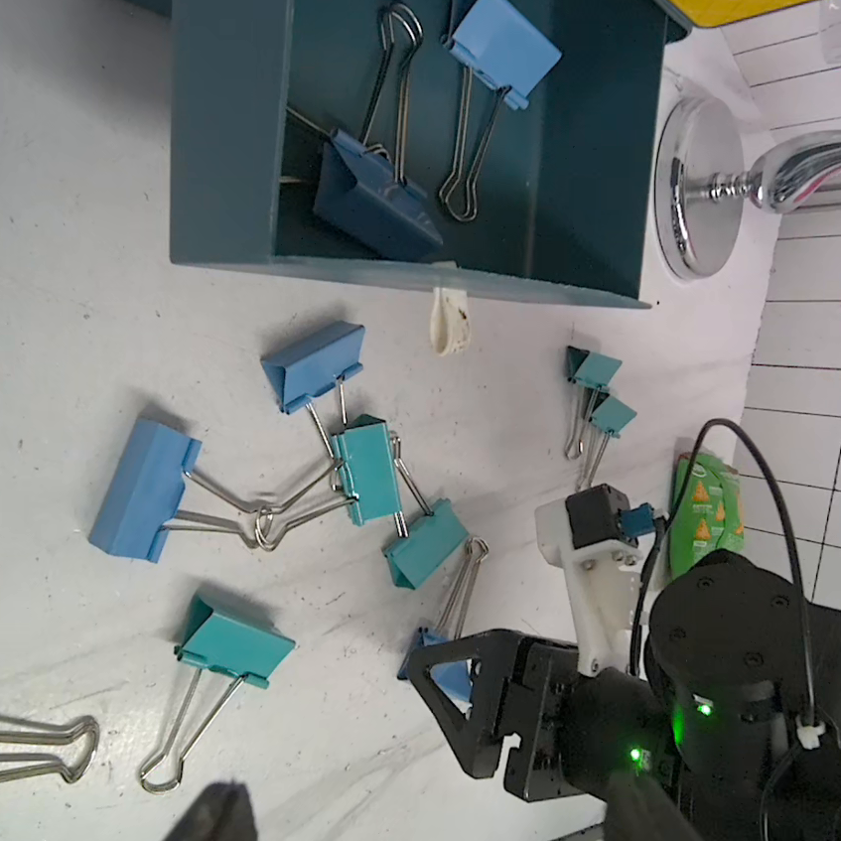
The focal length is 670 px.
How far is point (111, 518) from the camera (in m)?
0.262
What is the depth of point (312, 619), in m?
0.355
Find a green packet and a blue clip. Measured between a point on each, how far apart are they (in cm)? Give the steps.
Green packet: at (706, 529), depth ~ 64.8 cm
Blue clip: at (315, 363), depth ~ 32.4 cm
Gap in the image plane ~ 35.3 cm
Depth gap = 64.8 - 32.4 = 32.4 cm
Distance = sqrt(gap in the image plane**2 + depth gap**2) = sqrt(35.3**2 + 32.4**2) = 47.9 cm
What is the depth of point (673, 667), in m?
0.239
